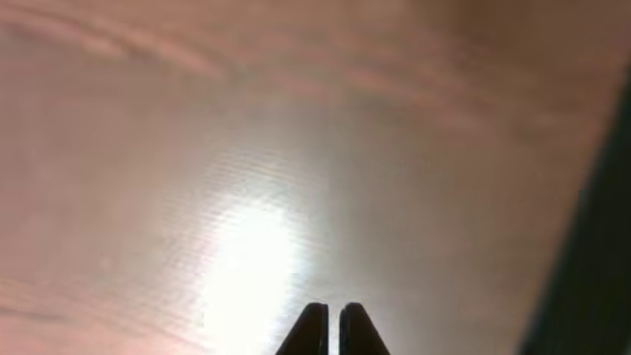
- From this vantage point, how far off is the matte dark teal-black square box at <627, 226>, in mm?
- About 178 mm.
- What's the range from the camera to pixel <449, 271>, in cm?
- 24.5 cm from the camera.
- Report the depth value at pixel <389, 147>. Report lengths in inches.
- About 9.2 in.
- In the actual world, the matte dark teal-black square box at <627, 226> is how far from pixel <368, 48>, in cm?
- Around 14.9 cm, point to point.
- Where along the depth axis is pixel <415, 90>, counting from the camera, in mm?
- It's about 226 mm away.
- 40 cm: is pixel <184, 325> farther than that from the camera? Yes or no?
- No.
